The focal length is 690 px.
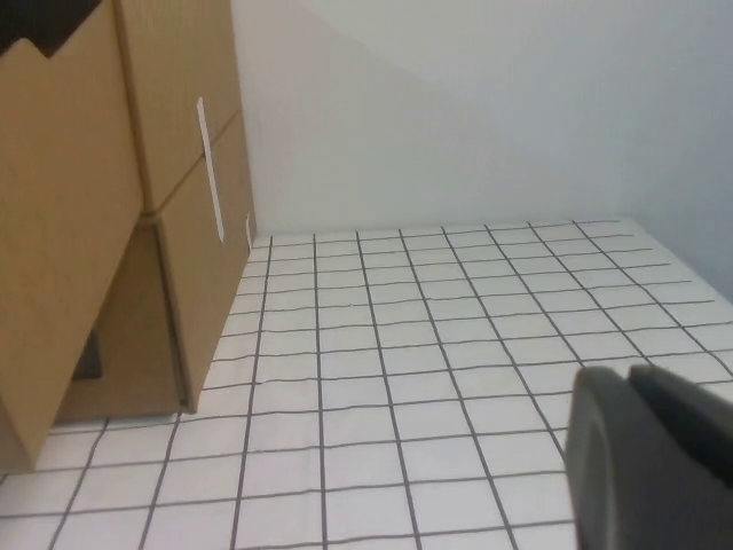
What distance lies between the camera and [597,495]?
10.1 centimetres

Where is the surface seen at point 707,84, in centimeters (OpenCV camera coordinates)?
(36.8, -20.9, 73.4)

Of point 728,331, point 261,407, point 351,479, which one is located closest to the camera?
point 351,479

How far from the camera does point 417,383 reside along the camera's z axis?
0.499 m

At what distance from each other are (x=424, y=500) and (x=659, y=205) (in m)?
0.547

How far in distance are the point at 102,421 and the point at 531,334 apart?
32.9 cm

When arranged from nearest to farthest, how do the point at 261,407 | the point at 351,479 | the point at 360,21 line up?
the point at 351,479 → the point at 261,407 → the point at 360,21

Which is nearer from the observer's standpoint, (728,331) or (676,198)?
(728,331)

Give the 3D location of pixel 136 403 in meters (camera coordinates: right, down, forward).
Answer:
(-0.147, 0.081, 0.464)

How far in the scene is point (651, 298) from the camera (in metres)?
0.609

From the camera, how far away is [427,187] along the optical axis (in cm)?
78.1

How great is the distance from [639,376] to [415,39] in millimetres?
654

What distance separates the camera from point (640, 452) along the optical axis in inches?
3.38

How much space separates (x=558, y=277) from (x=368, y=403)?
0.271 meters

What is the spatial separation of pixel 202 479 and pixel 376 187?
1.461 feet

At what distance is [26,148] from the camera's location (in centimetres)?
26.0

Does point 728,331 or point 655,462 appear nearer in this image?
point 655,462

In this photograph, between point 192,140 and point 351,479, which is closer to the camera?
point 351,479

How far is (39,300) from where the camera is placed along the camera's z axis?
26.6cm

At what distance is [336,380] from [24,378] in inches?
10.88

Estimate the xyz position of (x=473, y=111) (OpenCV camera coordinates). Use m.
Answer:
(0.124, -0.183, 0.743)

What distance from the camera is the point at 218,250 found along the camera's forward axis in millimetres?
580

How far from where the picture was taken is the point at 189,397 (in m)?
0.471
